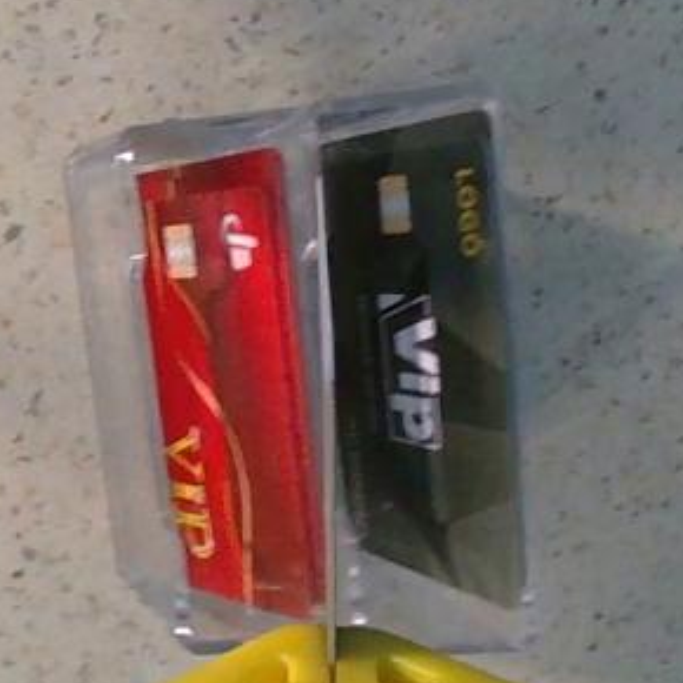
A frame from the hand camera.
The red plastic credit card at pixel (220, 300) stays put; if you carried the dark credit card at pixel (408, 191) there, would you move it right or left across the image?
Left
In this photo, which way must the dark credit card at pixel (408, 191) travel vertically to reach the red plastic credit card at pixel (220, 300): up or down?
Down
